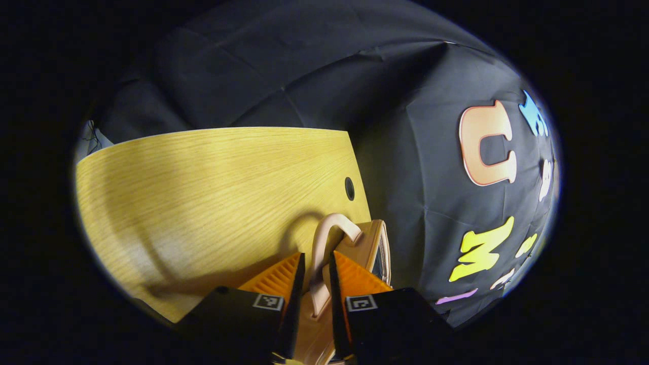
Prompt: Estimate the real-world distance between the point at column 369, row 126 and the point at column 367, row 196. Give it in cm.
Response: 22.6

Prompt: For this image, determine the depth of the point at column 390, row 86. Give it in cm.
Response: 31.6

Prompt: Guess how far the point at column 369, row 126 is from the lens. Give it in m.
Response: 0.385

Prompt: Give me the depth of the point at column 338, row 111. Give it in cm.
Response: 39.6

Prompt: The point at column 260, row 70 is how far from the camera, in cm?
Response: 23.7

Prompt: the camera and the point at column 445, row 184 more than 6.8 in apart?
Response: yes

